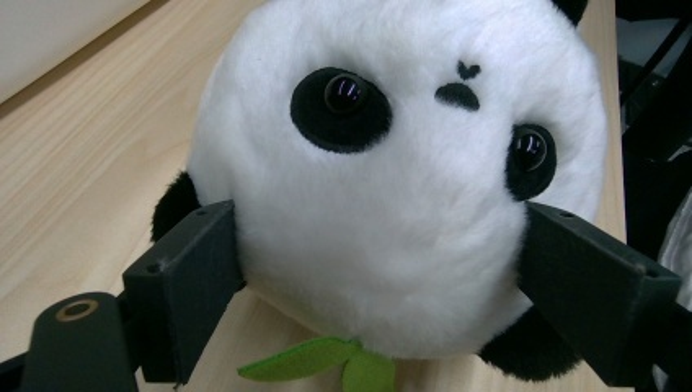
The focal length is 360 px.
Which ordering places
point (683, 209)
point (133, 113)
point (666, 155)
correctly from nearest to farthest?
point (133, 113) < point (683, 209) < point (666, 155)

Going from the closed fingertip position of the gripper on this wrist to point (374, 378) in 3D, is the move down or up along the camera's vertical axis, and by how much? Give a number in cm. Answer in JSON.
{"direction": "down", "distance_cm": 4.0}

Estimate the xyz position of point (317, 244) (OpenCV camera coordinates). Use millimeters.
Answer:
(-7, 11, 81)

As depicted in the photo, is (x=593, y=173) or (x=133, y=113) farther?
(x=133, y=113)

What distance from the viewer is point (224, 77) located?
0.085 m

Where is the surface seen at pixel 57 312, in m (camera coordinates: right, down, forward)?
(-0.050, 0.020, 0.061)

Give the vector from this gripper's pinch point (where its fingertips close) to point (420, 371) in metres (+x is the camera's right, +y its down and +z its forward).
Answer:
(0.021, 0.064, 0.031)

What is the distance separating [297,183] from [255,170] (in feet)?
0.034

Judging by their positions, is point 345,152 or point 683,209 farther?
point 683,209

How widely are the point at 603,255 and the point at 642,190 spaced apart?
0.332m

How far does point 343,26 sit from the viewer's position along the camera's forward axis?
3.35 inches

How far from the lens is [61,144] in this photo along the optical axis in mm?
180

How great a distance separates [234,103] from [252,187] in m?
0.020

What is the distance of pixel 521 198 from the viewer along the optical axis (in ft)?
0.256

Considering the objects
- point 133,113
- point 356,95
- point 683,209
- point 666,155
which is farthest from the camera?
point 666,155

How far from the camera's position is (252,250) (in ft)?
0.290

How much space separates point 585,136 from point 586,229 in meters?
0.033

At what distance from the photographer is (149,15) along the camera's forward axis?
0.764 feet

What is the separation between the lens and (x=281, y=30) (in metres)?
0.084

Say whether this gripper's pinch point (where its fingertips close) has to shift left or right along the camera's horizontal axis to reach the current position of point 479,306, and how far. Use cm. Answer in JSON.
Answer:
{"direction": "right", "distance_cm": 2.1}

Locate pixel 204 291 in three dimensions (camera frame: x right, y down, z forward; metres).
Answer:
(-0.030, 0.020, 0.075)

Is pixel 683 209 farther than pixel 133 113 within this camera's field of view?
Yes

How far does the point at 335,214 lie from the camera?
8.1 centimetres

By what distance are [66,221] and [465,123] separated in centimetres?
17.8

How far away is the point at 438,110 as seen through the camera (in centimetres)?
7.7

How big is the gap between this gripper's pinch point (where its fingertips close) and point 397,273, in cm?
3.6

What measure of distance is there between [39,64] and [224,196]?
6.97 inches
